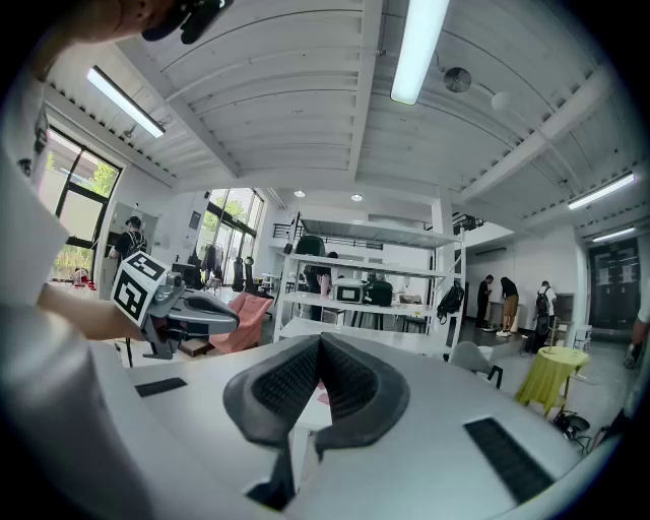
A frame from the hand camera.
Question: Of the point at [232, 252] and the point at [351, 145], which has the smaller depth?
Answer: The point at [351, 145]

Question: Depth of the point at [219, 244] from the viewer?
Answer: 15.7 feet

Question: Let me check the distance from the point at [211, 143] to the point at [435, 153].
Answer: 9.8 feet

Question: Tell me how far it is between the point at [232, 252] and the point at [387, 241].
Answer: 18.8 feet

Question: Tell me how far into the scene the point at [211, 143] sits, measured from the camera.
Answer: 5.1 feet

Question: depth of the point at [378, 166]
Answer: 6.6 feet

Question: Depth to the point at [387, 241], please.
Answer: 6.9 feet

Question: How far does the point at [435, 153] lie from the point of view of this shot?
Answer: 4.9 feet

